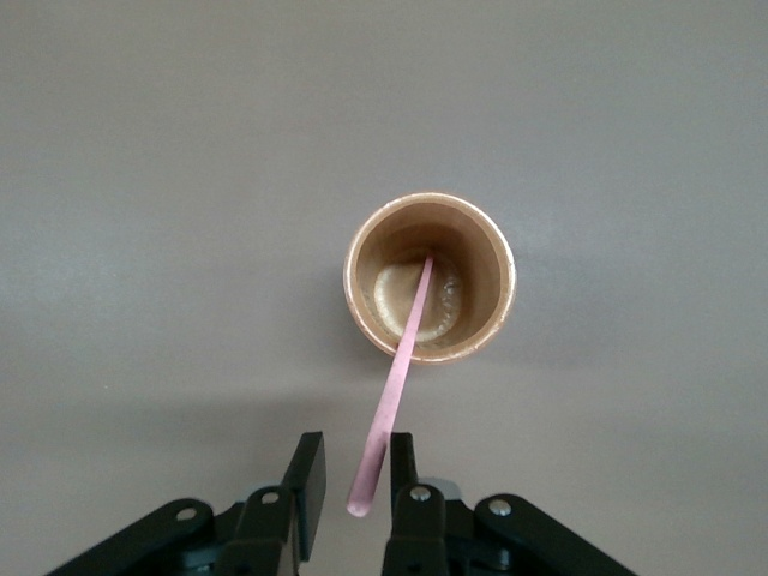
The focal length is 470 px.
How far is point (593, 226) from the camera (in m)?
0.334
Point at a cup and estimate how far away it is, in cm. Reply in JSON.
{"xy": [473, 281], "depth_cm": 26.3}
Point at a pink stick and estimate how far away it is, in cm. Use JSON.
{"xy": [366, 479], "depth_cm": 15.6}
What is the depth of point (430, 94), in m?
0.344
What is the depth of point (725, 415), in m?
0.323
